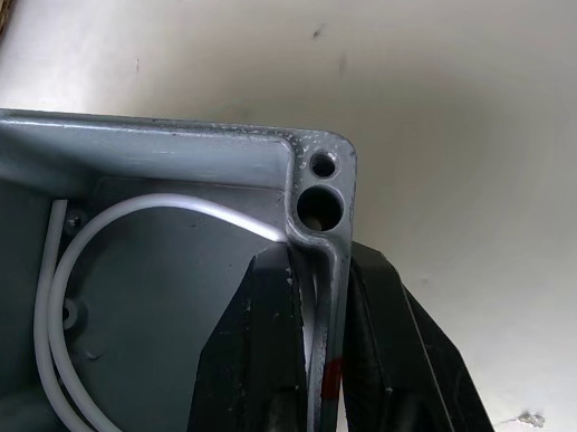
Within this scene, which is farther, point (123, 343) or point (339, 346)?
point (123, 343)

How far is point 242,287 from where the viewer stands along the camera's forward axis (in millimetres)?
80

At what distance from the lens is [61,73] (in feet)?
0.404

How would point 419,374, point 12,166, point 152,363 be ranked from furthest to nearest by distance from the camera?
point 152,363
point 12,166
point 419,374

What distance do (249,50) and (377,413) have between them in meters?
0.098

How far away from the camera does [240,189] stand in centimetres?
10.9

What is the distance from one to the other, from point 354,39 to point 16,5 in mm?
101

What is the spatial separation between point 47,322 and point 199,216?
4.4 cm

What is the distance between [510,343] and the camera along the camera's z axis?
0.111m

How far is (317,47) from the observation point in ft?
0.398

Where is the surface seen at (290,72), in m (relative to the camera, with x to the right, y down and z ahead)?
(0.001, -0.040, 0.121)

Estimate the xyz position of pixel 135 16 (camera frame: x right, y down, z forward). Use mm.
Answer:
(-44, -58, 124)

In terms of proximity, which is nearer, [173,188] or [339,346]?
[339,346]

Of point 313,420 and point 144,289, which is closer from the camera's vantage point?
point 313,420

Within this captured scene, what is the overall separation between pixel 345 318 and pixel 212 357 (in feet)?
0.085

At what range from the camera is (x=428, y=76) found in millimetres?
119

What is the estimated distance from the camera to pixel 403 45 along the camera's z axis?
121 mm

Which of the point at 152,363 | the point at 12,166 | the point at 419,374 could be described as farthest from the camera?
the point at 152,363

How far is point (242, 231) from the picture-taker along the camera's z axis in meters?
0.109

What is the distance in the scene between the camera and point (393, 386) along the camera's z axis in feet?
0.194

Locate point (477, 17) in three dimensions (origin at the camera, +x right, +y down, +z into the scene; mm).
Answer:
(51, -54, 122)

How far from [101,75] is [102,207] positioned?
0.041m
